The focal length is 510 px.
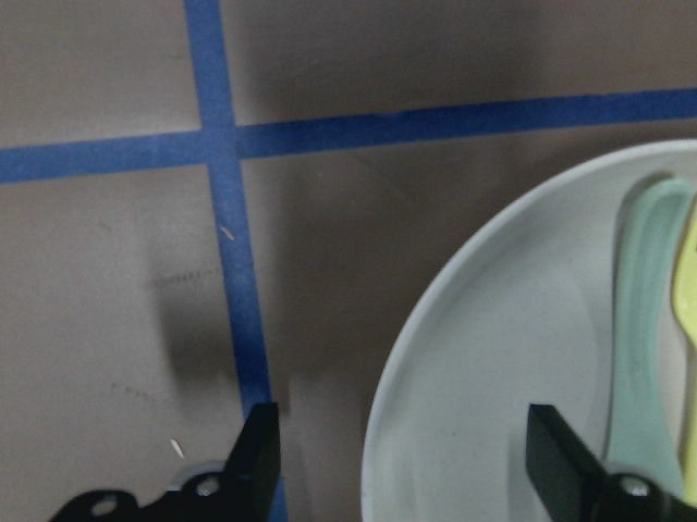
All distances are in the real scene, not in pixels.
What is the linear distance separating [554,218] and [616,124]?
43mm

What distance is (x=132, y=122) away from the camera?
15.8cm

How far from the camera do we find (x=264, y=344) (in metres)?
0.178

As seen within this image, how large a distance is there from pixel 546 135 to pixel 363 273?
0.263ft

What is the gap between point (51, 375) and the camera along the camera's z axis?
17.0cm

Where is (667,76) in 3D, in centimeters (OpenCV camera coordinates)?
(10.9, -6.5, 17.9)

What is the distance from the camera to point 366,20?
0.162m

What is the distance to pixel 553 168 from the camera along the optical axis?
7.09 inches

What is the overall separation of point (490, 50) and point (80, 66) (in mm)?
130

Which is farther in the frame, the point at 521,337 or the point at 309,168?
the point at 521,337

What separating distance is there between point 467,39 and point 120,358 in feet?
0.516

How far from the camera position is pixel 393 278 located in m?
0.180

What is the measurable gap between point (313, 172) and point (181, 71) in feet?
0.167

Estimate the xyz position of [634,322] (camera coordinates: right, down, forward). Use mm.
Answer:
(100, 22, 183)

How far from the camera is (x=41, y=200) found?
159 mm

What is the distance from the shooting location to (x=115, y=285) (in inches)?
6.58

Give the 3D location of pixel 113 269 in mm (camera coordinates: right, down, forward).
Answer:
(-80, 3, 166)

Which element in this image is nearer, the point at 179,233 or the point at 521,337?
the point at 179,233

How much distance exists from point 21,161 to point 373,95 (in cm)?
11.2

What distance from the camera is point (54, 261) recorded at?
16.3 centimetres

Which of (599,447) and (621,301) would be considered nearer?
(621,301)
